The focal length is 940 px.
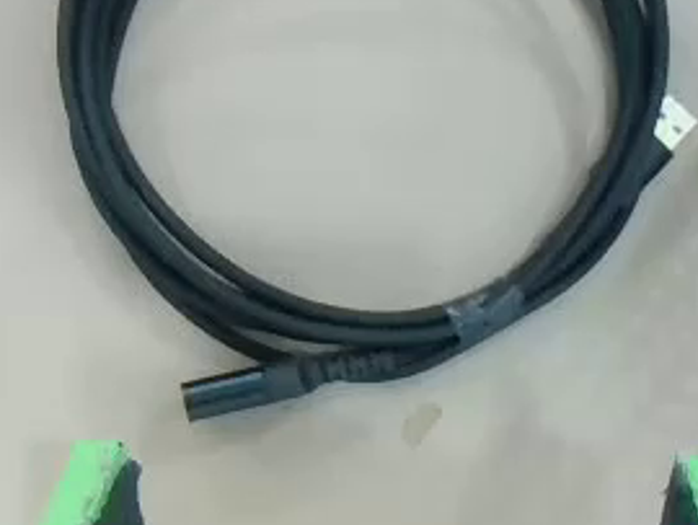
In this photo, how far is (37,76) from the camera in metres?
0.25

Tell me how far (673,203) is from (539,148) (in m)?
0.04

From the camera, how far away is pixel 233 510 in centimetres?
24.4

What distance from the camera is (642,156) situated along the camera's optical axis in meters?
0.25

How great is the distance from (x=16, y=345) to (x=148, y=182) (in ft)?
0.19

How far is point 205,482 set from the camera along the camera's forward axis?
0.24m

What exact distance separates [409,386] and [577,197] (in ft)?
0.22

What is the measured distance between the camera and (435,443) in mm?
251

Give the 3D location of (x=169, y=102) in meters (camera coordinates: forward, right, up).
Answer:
(0.249, -0.049, 0.043)

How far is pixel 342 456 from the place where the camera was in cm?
24.8

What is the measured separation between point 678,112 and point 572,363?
7.9 cm

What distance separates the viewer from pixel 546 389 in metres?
0.26

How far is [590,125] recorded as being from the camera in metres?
0.26

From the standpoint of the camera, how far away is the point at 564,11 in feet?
0.87

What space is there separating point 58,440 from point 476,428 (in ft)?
0.37

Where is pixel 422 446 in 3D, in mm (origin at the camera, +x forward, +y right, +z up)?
(251, 19, -50)

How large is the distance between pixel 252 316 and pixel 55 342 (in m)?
0.06

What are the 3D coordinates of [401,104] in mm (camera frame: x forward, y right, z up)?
(257, 14, 43)
